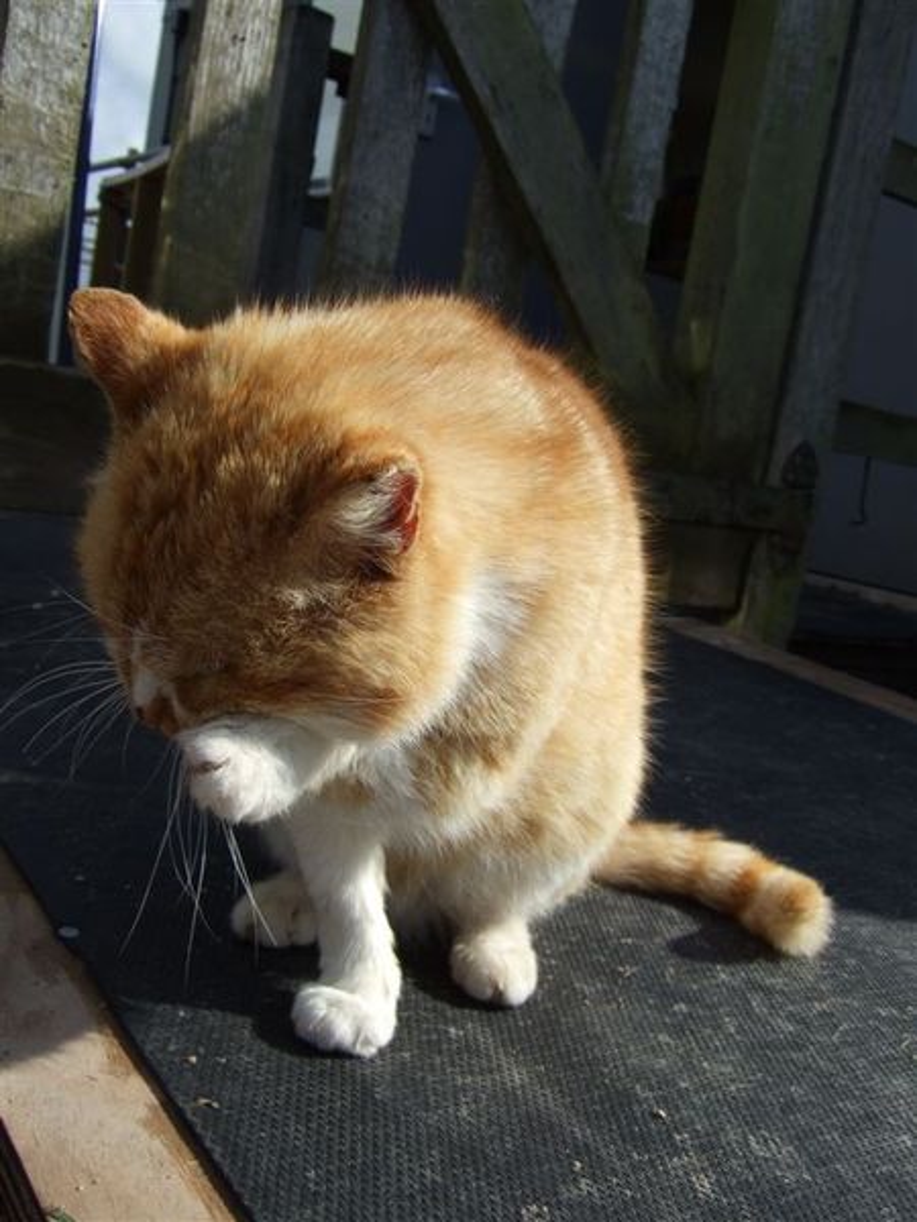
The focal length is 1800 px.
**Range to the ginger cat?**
~70.2 cm

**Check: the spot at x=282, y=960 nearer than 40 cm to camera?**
No

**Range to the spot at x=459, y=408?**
~75.8 cm

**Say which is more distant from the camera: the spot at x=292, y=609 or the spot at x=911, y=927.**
The spot at x=911, y=927

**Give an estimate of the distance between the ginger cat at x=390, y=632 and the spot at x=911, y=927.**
~38.2 cm

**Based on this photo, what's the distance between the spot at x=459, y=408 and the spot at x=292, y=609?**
~12.4 cm

